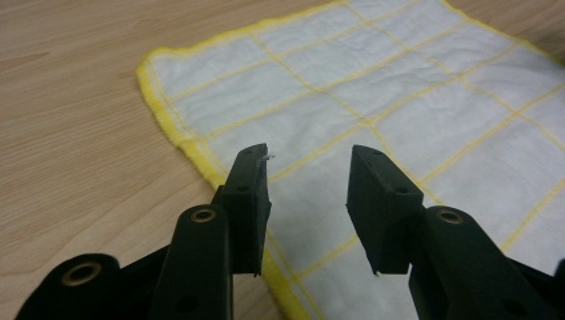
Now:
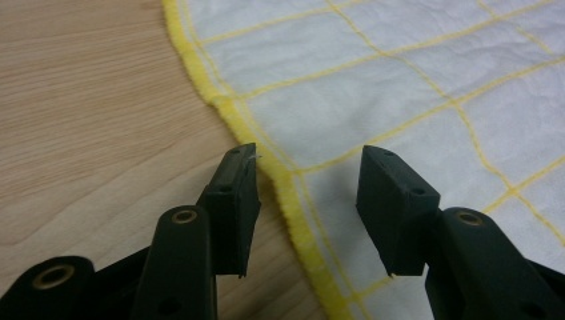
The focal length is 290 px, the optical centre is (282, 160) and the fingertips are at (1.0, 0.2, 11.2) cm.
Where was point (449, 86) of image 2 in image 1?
[365, 109]
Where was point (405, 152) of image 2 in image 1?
[331, 164]
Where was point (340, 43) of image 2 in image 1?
[279, 86]
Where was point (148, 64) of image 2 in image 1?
[128, 122]
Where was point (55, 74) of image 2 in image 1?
[54, 138]
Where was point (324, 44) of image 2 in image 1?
[267, 88]
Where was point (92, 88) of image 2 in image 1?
[85, 146]
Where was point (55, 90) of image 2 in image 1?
[55, 151]
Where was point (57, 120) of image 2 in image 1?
[59, 174]
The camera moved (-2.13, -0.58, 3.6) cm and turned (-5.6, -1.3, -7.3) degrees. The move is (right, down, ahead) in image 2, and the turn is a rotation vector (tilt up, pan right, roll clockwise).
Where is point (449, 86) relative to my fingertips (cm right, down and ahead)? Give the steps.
In image 1: (365, 109)
Lens distortion: small
With the camera's turn undone = (365, 109) rotated by (5.6, 1.3, 7.3) degrees = (382, 91)
Shift in x = 382 − 449 = -67 px
Pixels from centre = 382 − 282 = 100 px
Depth = (focal length × move right − pixels from centre × move ahead) ÷ shift = (290 × (-2.13) − 100 × 3.6) ÷ (-67) = (-617.7 − 360) ÷ (-67) = -977.7 ÷ (-67) = 14.6 cm
Right of the camera = (x − centre x) × depth ÷ focal length = (449 − 282) × 14.6 ÷ 290 = 8.4 cm
Down from the camera = (y − centre y) × depth ÷ focal length = (86 − 160) × 14.6 ÷ 290 = -3.7 cm
Offset = (right, down, depth) − fingertips = (8.4, -3.7, 14.6) − (1.0, 0.2, 11.2) = (7.4, -3.9, 3.4) cm
Is that point where the fingertips would close? no
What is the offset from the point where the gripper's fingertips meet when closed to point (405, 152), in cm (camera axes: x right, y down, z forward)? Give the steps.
In image 1: (331, 164)
Lens distortion: small
With the camera's turn undone = (331, 164) rotated by (5.6, 1.3, 7.3) degrees = (339, 142)
Shift in x = 339 − 405 = -66 px
Pixels from centre = 339 − 282 = 57 px
Depth = (focal length × move right − pixels from centre × move ahead) ÷ shift = (290 × (-2.13) − 57 × 3.6) ÷ (-66) = (-617.7 − 205.2) ÷ (-66) = -822.9 ÷ (-66) = 12.5 cm
Right of the camera = (x − centre x) × depth ÷ focal length = (405 − 282) × 12.5 ÷ 290 = 5.3 cm
Down from the camera = (y − centre y) × depth ÷ focal length = (152 − 160) × 12.5 ÷ 290 = -0.3 cm
Offset = (right, down, depth) − fingertips = (5.3, -0.3, 12.5) − (1.0, 0.2, 11.2) = (4.3, -0.5, 1.3) cm
Is that point where the fingertips would close? maybe
